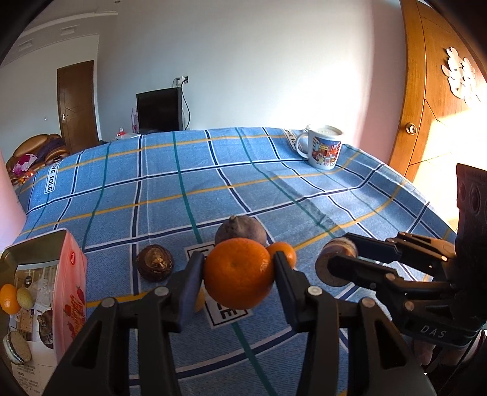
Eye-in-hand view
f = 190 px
To get to the orange at (237, 270), must the cartoon-printed mug move right or left in the picture?
Answer:
Left.
Which lateral direction should the blue checked cloth at (166, 190) be displaced in so that it is horizontally centred in the frame, the camera remaining stationary?
Answer:
Right.
Is the orange at (237, 270) narrow enough to go between the gripper's fingers at their full opening of 0.03 m? Answer yes or no.
Answer:
No.
Does the orange at (237, 270) have to move farther from or closer to the camera to get to the cartoon-printed mug?
Answer:
Farther.
Suppose the blue checked cloth at (166, 190) doesn't move. Would the orange at (237, 270) have to travel farther from the camera or closer to the camera to reach it?
Answer:
Farther.
In the image, is the blue checked cloth at (166, 190) down or up with respect to the orange at (237, 270)?
Answer:
Up.
